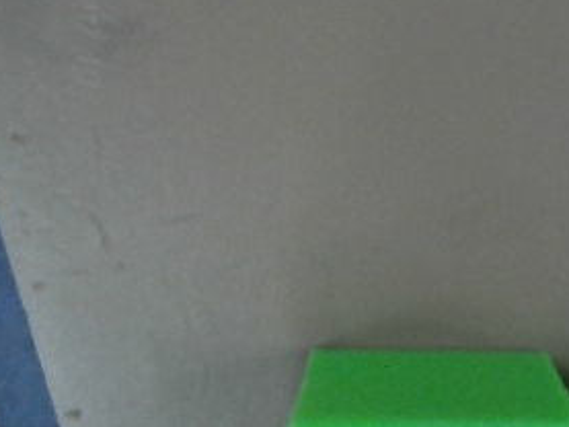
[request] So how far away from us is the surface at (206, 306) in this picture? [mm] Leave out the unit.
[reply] 154
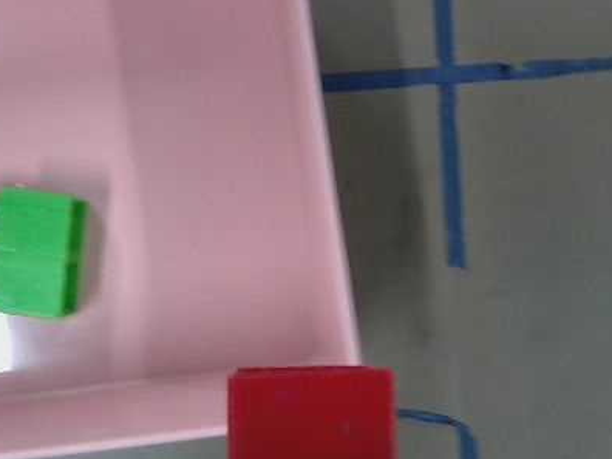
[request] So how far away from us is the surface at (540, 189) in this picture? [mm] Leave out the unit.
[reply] 402
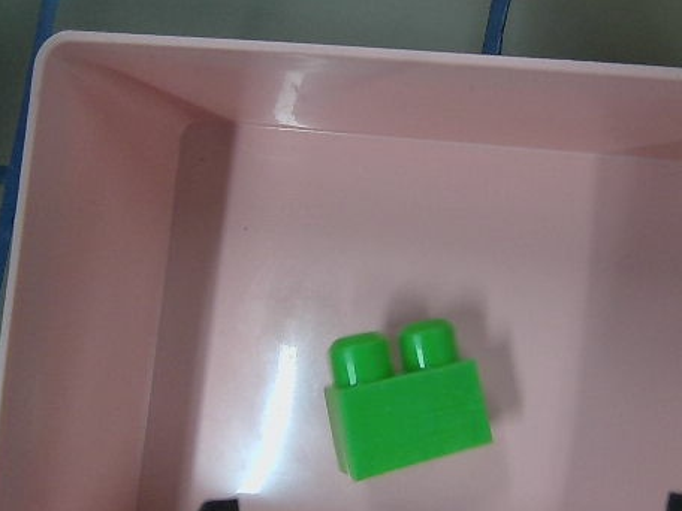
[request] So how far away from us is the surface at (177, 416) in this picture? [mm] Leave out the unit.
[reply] 367
